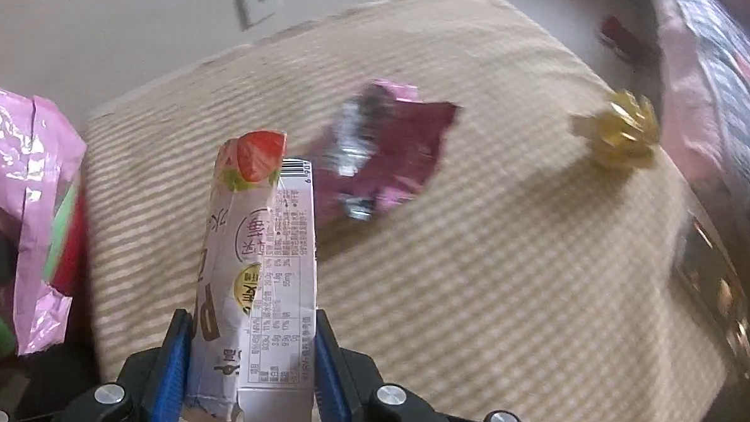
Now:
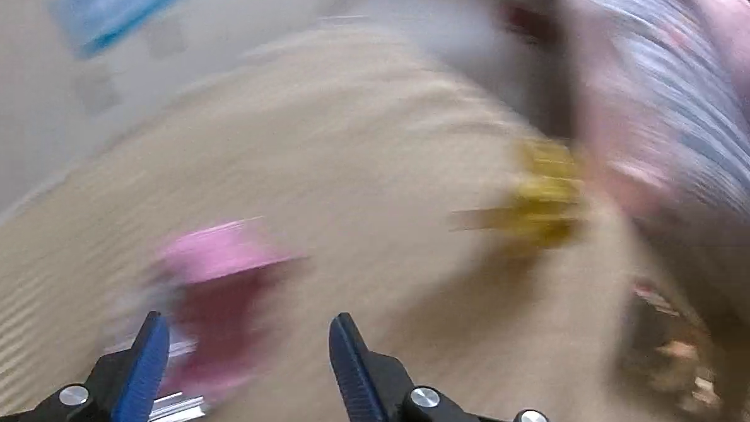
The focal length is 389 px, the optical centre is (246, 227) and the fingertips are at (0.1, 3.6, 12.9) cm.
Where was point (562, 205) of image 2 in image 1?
[641, 137]
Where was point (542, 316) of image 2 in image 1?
[624, 216]
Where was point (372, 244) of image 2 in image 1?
[502, 131]
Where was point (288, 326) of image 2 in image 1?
[440, 167]
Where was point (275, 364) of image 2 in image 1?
[431, 191]
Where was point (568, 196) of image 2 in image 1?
[645, 132]
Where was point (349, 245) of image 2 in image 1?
[485, 127]
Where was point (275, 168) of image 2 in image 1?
[425, 69]
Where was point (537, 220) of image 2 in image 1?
[622, 142]
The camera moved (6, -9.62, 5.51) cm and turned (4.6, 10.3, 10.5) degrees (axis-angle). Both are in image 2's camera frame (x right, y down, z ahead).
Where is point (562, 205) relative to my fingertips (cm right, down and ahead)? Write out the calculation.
Same point in image 1: (641, 137)
Lens distortion: too large to triangulate
Estimated depth: about 16.9 cm
Right of the camera: about 18.3 cm
Down from the camera: about -1.3 cm
Offset = (right, down, depth) - fingertips = (18.3, -1.3, 16.9) - (0.1, 3.6, 12.9) = (18.2, -4.9, 4.0) cm
If I closed now, would that point be between the fingertips? no
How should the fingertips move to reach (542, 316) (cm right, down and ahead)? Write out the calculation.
Same point in image 1: (624, 216)
Lens distortion: too large to triangulate
Estimated depth: about 18.3 cm
Right of the camera: about 18.2 cm
Down from the camera: about 5.5 cm
Offset = (right, down, depth) - fingertips = (18.2, 5.5, 18.3) - (0.1, 3.6, 12.9) = (18.1, 1.9, 5.4) cm
If I closed now, would that point be between the fingertips? no
